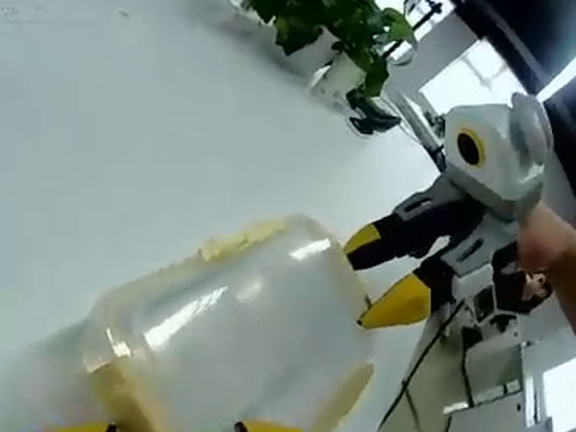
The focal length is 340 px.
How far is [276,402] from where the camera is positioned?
0.13m

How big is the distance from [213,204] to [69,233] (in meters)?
0.13

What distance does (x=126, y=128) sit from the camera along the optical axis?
262mm

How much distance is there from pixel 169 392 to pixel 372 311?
0.463 ft

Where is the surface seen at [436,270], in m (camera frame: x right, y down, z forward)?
(0.099, 0.031, 0.205)

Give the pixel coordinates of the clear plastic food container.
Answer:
(233,343)

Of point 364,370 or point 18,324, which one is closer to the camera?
point 18,324

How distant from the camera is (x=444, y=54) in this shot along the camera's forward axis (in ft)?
14.66

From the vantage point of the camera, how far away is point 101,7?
35.7 cm

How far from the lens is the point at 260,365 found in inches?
5.36

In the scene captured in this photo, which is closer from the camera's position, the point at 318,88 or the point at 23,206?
the point at 23,206

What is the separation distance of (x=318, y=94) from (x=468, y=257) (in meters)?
0.58

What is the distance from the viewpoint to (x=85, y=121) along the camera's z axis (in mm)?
233

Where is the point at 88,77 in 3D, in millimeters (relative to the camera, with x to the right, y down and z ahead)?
(-177, -141, 263)

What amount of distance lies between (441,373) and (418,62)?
4278 millimetres

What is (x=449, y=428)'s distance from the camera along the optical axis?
235.7cm

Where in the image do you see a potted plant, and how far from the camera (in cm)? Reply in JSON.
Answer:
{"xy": [323, 7], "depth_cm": 53.3}

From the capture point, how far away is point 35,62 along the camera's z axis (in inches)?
8.94

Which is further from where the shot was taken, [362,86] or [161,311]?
[362,86]
